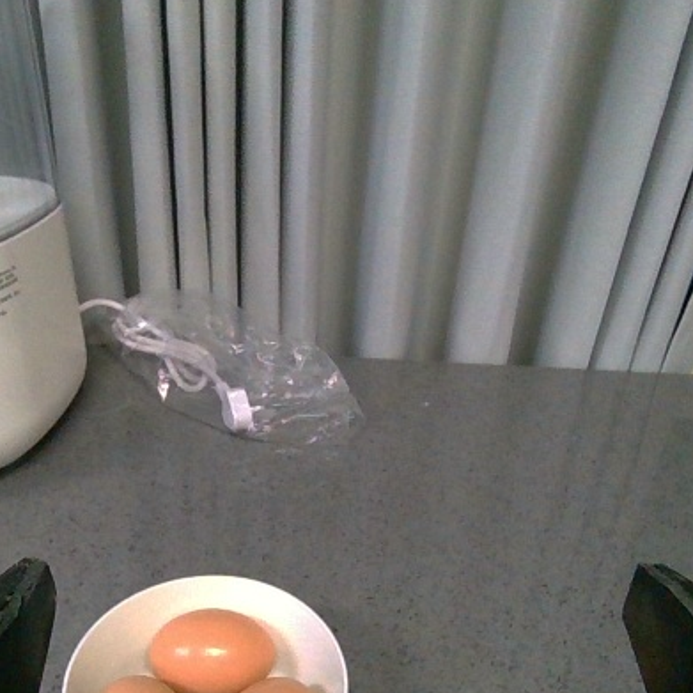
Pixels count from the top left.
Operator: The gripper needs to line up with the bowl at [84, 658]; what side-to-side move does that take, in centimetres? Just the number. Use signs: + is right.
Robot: -8.9
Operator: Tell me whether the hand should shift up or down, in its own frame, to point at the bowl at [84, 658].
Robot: down
